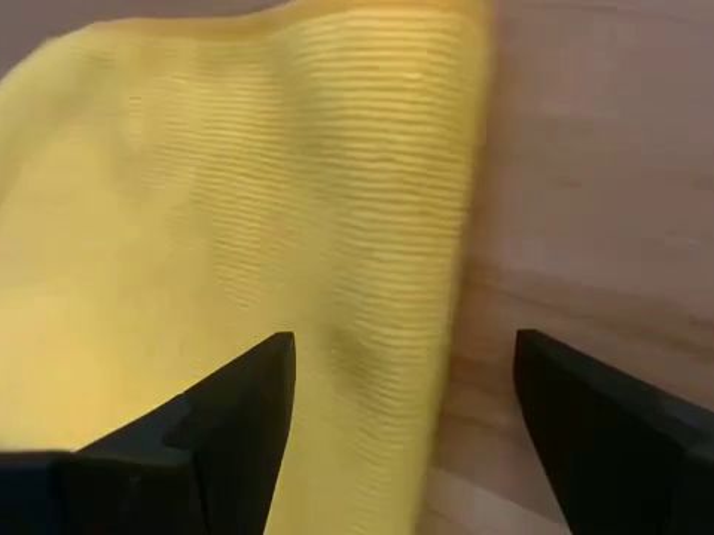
How much distance separates the camera from the surface at (510, 204)?
A: 9.0 inches B: 2.1 inches C: 1.0 inches D: 4.4 inches
Answer:
D
Would the surface at (573, 257) be more than 10 inches from the camera in this shot?
A: Yes B: No
Answer:
B
Which is nearest the camera out of the surface at (333, 140) and the surface at (134, 381)?
A: the surface at (333, 140) B: the surface at (134, 381)
Answer:
A
Estimate the camera's range to the surface at (281, 424).
A: 1.6 inches B: 2.4 inches C: 1.0 inches D: 3.6 inches
Answer:
D
Depth reading at the surface at (509, 143)?
A: 7.6 inches B: 4.4 inches
Answer:
B
How far off is the surface at (183, 45) from the surface at (134, 381)?
A: 3.2 inches B: 4.5 inches
Answer:
B
